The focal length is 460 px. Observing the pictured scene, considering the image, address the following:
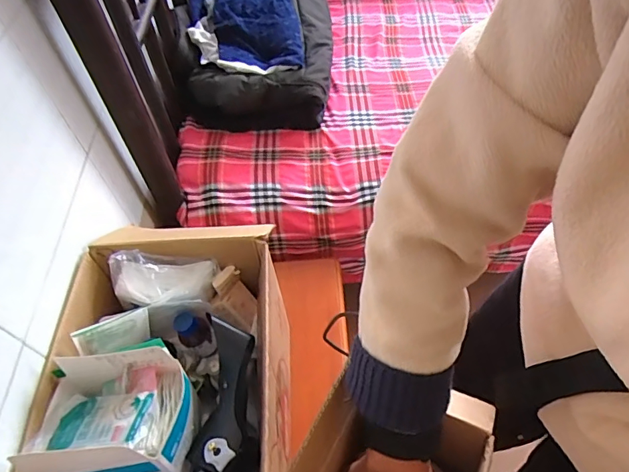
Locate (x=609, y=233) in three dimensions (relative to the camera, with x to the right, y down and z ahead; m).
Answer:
(0.143, -0.001, 0.209)

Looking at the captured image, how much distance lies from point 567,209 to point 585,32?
3.32 inches

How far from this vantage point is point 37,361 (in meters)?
0.557

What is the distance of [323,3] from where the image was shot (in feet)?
3.688

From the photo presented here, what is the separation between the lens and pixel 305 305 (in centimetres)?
86.7

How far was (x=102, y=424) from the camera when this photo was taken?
518 millimetres

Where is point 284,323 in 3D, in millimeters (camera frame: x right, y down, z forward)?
(-43, 132, 695)

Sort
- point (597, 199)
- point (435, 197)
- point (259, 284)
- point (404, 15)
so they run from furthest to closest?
point (404, 15), point (259, 284), point (435, 197), point (597, 199)

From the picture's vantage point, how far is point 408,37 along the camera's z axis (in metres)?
1.173

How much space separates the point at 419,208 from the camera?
0.949 feet

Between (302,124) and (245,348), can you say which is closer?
(245,348)

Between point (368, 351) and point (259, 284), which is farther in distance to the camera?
point (259, 284)

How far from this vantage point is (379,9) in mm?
1253

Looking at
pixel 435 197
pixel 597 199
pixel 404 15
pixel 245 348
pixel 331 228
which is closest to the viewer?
pixel 597 199

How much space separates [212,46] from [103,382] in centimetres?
69.1

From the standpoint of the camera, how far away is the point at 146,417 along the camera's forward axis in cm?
52.0

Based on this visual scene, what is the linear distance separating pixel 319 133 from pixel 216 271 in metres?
0.447

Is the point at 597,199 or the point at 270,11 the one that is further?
the point at 270,11

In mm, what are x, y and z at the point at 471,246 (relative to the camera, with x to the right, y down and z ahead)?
(107, 7, 302)

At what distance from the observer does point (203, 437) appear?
562 mm

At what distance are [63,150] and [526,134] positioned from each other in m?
0.634

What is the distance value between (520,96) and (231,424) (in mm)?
500

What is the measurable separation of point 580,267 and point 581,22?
0.119 meters
